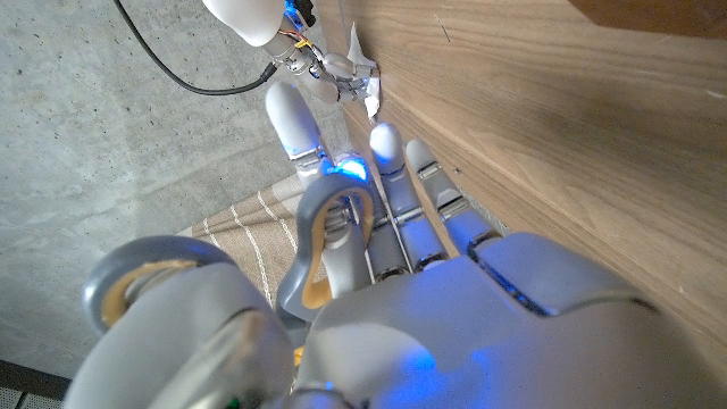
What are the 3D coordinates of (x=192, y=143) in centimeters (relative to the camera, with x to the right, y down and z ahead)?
(-52.1, -19.5, 79.7)

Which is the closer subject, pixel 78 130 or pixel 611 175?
pixel 611 175

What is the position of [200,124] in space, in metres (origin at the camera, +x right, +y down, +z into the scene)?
(-0.483, -0.244, 0.776)

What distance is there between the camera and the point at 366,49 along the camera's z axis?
51.3 centimetres

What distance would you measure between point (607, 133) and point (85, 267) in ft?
4.44

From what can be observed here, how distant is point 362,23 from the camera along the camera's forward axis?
47.9cm

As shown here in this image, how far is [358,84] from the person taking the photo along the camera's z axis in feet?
1.65

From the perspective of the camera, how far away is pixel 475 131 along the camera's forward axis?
302 mm

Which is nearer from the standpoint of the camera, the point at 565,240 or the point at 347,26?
the point at 565,240

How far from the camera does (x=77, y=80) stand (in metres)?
0.63

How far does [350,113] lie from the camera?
0.81m

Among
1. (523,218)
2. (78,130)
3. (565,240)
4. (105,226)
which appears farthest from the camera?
(105,226)

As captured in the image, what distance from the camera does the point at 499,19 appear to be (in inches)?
8.66

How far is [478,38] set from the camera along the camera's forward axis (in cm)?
24.7

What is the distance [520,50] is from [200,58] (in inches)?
30.65

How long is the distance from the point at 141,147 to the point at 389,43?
2.546ft

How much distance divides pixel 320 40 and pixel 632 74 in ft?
2.58
